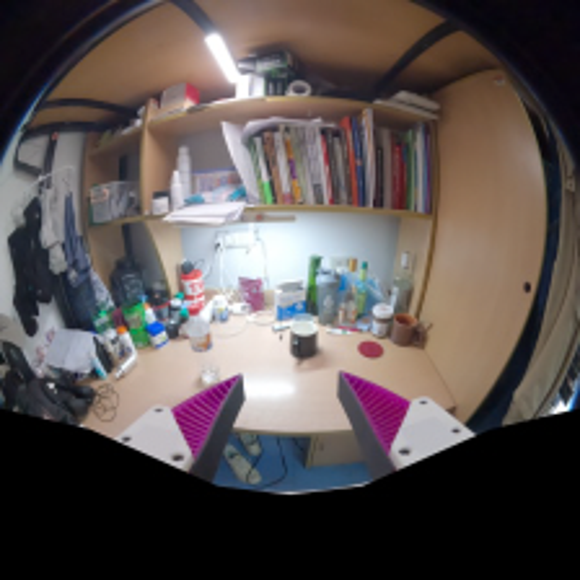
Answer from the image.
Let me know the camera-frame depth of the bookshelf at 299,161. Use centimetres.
63.3 centimetres or so.

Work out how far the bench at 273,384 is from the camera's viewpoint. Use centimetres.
Around 63.1 centimetres.

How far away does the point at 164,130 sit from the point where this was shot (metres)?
Looks like 0.588 metres.

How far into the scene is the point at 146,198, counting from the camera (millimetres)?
The camera is 633 millimetres from the point at 146,198.

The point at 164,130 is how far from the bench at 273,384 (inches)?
Roughly 38.8 inches.

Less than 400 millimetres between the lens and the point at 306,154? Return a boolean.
False

